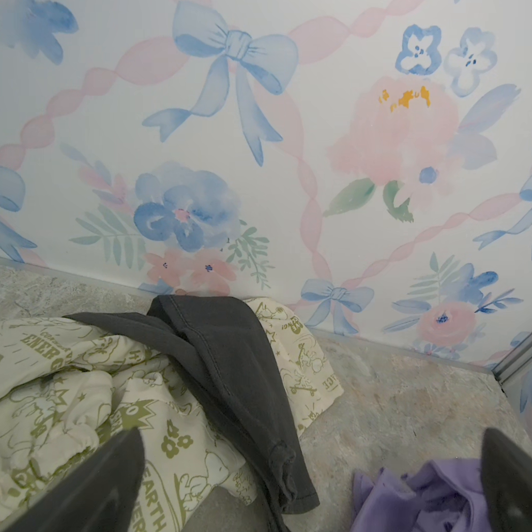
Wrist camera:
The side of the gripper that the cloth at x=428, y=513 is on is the right.
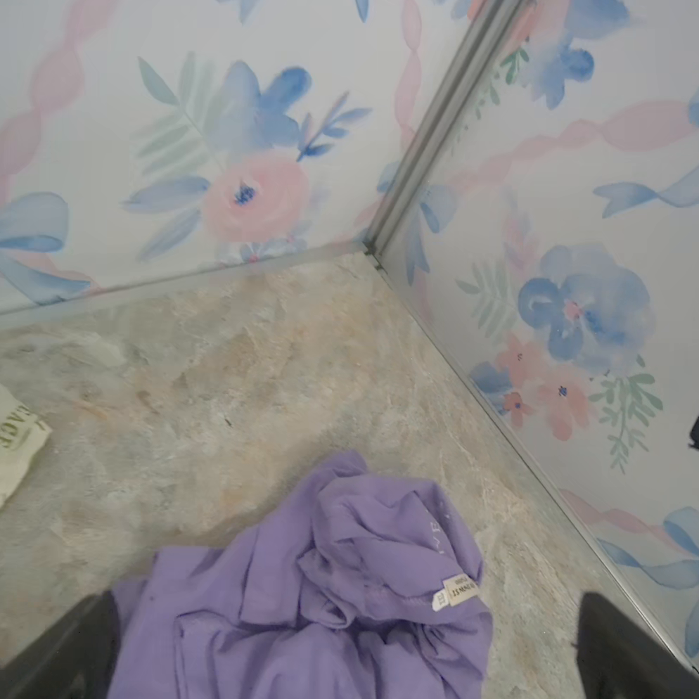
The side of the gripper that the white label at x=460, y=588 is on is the right.
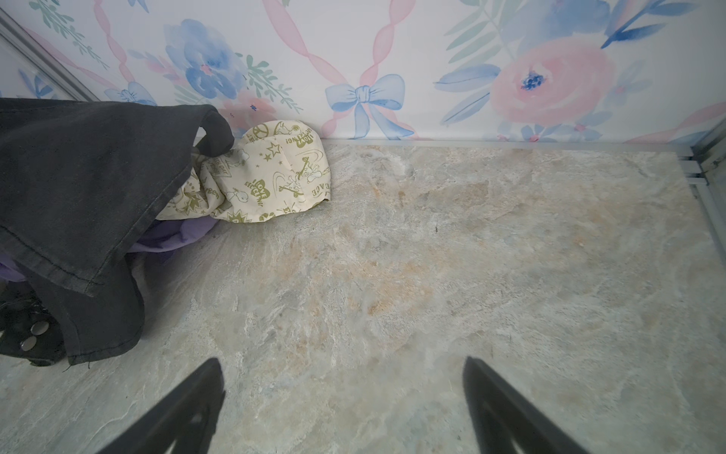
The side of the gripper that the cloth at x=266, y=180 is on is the left.
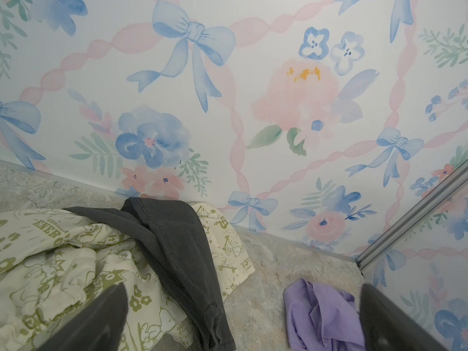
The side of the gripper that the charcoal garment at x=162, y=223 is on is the left.
